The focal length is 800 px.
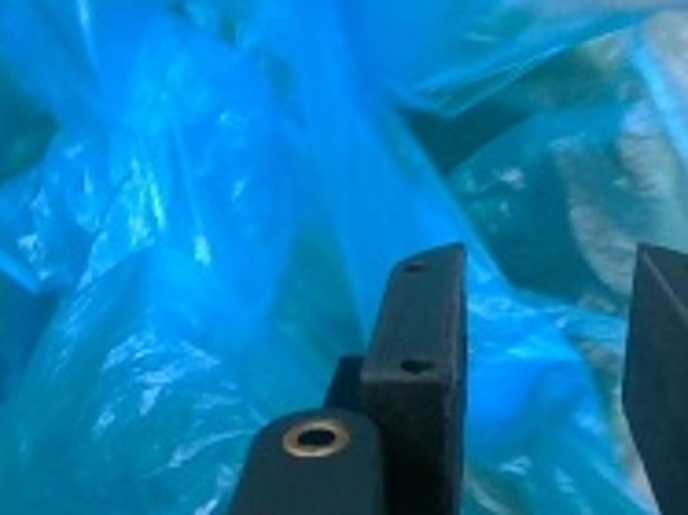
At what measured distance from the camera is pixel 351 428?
73 millimetres

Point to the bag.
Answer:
(244, 115)

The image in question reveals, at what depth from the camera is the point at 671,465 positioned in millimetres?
84

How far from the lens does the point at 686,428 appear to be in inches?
3.14

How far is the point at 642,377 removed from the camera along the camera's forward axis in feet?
0.312

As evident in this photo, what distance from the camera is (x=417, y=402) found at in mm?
76

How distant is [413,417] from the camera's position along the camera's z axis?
2.99 inches

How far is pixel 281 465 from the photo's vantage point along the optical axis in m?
0.069
